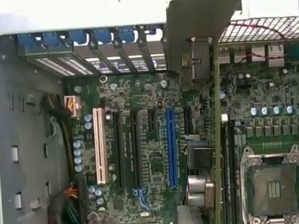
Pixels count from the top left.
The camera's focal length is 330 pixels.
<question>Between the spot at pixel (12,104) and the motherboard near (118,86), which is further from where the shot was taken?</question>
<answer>That would be the motherboard near (118,86).</answer>
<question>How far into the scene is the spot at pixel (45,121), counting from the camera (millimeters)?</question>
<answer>Depth: 344 mm.</answer>
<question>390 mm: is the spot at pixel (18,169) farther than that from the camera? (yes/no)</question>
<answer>No</answer>
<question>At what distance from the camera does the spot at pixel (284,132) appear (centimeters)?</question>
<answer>The depth is 37 cm.</answer>
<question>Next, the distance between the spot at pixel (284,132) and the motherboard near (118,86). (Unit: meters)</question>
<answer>Close to 0.20 m.</answer>
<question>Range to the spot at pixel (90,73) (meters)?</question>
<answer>0.38 m, roughly.</answer>
